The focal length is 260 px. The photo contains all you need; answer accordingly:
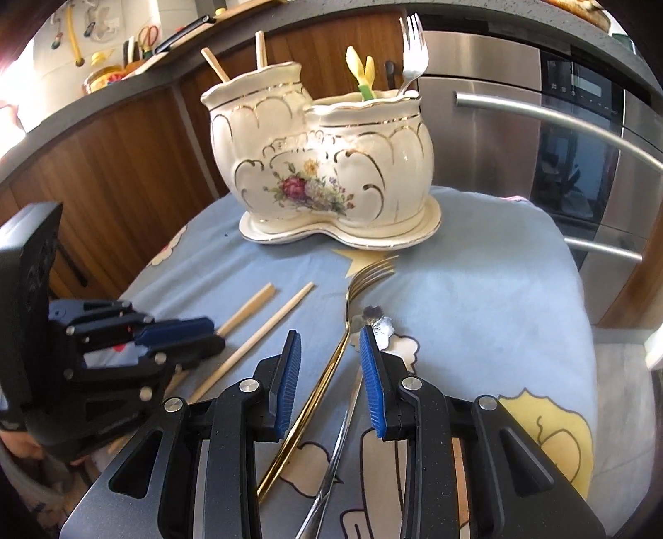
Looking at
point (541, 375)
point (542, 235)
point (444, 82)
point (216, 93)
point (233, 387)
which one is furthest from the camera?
point (444, 82)

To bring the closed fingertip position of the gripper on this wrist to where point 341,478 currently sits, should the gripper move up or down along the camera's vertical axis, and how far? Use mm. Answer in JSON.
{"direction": "down", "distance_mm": 60}

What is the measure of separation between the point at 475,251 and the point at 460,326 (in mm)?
74

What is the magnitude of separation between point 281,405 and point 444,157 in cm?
41.3

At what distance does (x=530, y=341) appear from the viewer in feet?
0.387

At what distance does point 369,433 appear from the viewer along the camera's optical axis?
10.7 cm

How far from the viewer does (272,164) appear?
0.530 feet

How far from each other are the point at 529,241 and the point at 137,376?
0.299 metres

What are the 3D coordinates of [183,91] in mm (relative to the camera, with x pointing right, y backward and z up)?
(-322, -377, 395)

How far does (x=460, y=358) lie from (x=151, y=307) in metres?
0.255

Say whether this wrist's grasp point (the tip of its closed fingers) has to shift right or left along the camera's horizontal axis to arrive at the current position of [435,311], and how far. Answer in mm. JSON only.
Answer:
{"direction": "right", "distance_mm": 65}

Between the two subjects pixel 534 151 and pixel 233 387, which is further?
pixel 534 151

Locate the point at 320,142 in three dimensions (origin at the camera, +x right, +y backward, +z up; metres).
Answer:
(-0.007, -0.144, 0.082)

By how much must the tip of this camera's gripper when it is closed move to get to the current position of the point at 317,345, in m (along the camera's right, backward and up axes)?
(-0.010, -0.021, -0.007)

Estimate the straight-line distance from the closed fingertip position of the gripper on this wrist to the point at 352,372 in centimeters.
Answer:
2.1

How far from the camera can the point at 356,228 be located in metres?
0.183

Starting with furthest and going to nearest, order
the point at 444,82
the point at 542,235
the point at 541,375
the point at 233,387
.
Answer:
1. the point at 444,82
2. the point at 542,235
3. the point at 541,375
4. the point at 233,387

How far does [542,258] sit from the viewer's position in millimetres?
160

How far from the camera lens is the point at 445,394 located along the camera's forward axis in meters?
0.113

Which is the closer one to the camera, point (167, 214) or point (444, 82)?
point (444, 82)

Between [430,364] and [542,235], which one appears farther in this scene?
[542,235]

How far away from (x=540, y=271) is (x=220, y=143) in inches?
10.36

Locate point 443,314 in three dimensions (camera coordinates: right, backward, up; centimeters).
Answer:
(7.0, -14.9, -2.5)

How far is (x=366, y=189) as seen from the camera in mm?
149

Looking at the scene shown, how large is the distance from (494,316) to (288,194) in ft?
0.547

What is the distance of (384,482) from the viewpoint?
0.087 metres

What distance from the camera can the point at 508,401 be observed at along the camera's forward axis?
9.9 centimetres
